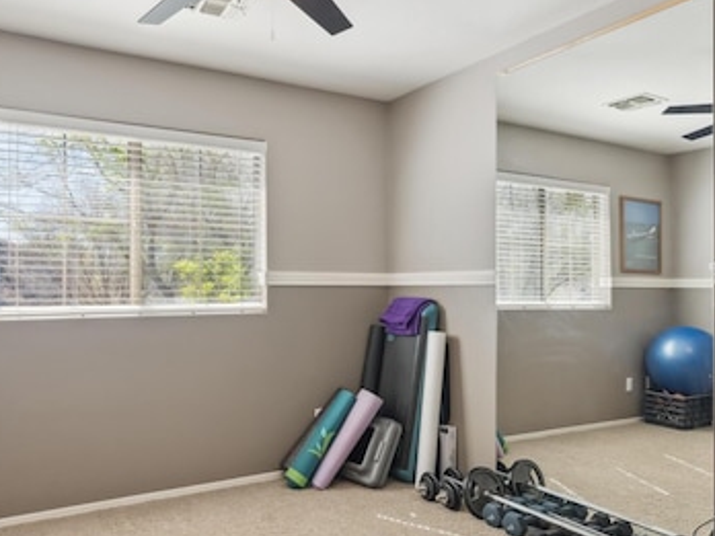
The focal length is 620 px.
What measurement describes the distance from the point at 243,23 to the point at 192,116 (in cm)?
78

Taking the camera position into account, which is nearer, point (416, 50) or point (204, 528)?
point (204, 528)

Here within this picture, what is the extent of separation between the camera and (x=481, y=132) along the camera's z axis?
3816 millimetres

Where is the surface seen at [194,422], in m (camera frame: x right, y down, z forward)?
(-1.00, 0.94, 3.65)

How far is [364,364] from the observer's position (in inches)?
169

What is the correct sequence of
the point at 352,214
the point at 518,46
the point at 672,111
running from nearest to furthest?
1. the point at 672,111
2. the point at 518,46
3. the point at 352,214

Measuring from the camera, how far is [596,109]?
10.9 ft

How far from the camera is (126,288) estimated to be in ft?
11.4

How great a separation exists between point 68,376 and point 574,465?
2.75 metres

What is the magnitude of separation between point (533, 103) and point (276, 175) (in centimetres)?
160

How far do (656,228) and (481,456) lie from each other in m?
1.64

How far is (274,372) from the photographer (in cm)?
398

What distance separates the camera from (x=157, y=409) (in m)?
3.52

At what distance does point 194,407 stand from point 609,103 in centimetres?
282

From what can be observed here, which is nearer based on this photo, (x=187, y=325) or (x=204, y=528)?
(x=204, y=528)

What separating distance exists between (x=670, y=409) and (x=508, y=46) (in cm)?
208

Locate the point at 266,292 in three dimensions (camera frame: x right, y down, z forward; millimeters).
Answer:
(-605, 162, 3968)

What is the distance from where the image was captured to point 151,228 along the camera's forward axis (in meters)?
3.57

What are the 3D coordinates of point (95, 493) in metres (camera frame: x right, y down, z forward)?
(-1.47, 1.27, 3.30)

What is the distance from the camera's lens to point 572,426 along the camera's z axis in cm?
343

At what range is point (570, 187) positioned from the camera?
3.42 m

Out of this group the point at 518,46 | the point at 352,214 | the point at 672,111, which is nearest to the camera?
the point at 672,111
